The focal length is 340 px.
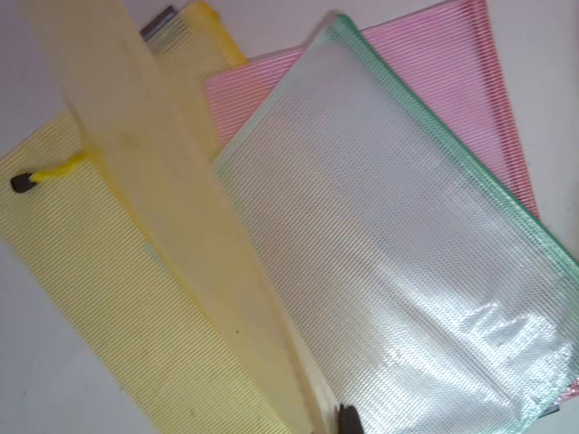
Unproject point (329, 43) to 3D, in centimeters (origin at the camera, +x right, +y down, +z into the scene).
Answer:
(3.3, -12.8, 27.1)

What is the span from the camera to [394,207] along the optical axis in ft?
0.874

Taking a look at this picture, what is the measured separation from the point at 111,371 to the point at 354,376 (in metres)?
0.202

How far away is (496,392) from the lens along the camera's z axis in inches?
10.23

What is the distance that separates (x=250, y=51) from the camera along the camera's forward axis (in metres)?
0.278

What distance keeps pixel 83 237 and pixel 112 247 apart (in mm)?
23

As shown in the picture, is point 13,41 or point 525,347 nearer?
point 525,347

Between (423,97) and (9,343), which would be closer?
(423,97)

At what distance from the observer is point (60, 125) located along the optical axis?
0.293 meters

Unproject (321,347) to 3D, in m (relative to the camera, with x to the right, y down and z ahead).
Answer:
(0.028, 0.103, 0.275)

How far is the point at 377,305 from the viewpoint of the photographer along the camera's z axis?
0.880 ft

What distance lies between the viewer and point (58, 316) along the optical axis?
29.6 centimetres

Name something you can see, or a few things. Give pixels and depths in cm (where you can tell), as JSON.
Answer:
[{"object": "yellow document bag", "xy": [115, 251], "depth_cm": 29.0}, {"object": "clear green-edged bag", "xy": [403, 274]}]

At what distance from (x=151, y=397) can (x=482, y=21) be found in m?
0.397

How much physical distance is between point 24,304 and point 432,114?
360 mm

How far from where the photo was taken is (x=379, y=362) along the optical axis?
269mm

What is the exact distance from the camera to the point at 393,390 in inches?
10.57
